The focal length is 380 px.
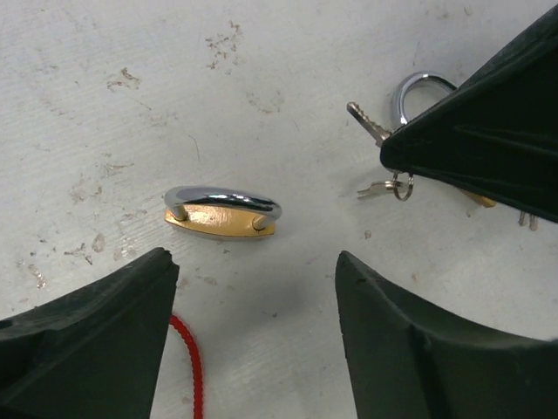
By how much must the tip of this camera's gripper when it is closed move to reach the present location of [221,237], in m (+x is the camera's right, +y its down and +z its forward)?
(-0.025, -0.001, 0.086)

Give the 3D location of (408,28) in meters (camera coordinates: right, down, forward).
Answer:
(0.096, -0.134, 0.283)

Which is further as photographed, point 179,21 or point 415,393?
point 179,21

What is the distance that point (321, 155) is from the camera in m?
0.256

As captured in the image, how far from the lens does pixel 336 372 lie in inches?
9.34

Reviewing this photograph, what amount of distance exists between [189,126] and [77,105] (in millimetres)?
71

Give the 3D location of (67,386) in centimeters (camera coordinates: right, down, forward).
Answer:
(-4.0, 3.3, 6.9)

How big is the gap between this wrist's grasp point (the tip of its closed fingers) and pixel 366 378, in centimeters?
6.5

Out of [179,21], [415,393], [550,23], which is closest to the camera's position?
[415,393]

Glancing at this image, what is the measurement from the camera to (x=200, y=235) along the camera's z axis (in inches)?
9.18

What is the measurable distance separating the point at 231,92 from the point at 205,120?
0.026 m

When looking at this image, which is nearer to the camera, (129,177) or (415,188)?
(129,177)

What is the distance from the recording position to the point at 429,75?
0.273 meters

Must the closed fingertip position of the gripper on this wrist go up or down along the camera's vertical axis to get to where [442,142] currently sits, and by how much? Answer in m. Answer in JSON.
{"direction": "up", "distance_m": 0.046}

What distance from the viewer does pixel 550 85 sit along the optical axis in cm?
12.8

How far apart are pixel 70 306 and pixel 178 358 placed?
0.152 meters

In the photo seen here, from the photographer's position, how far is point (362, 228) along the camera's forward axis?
25.4 centimetres

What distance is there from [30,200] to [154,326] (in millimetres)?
153

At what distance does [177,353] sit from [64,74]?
18.8 centimetres

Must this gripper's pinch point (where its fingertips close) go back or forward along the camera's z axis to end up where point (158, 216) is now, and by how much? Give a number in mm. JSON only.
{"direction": "forward", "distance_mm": 82}

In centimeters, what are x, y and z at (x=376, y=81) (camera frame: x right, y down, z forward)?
(6.9, -9.1, 27.1)

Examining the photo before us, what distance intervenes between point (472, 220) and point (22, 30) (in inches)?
12.80

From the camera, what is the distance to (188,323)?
0.225 metres

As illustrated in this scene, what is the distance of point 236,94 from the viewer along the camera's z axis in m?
0.252

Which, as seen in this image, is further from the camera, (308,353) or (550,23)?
(308,353)

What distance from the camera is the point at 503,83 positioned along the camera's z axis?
13.5 cm

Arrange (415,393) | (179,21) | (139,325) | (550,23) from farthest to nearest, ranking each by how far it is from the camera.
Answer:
(179,21), (550,23), (139,325), (415,393)
